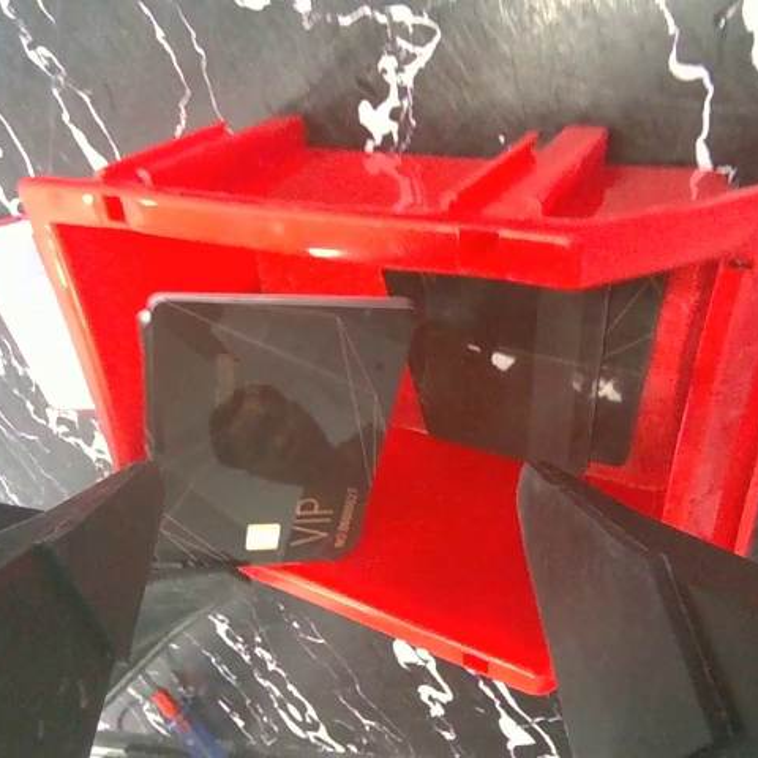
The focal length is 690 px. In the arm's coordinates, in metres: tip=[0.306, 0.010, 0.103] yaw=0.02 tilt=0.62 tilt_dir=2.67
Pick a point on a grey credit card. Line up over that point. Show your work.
Grey credit card: at (270, 367)
Going straight down, the gripper lands at: (353, 425)
Offset right in the picture ≈ -0.014 m
Offset up in the picture ≈ 0.019 m
Picture right, in the arm's axes = (cos(yaw), sin(yaw)) = (cos(0.02), sin(0.02)) = (1.000, 0.020)
Picture up, in the arm's axes = (-sin(yaw), cos(yaw)) = (-0.020, 1.000)
Move = offset right × picture right + offset up × picture up = -0.014 × (1.000, 0.020) + 0.019 × (-0.020, 1.000) = (-0.014, 0.019) m
New position = tip + move = (0.306, 0.010) + (-0.014, 0.019) = (0.292, 0.029) m
Length of the move = √((-0.014)² + 0.019²) = 0.024 m
Lined up already (within 0.02 m)? 0.024 ≥ 0.02, so no
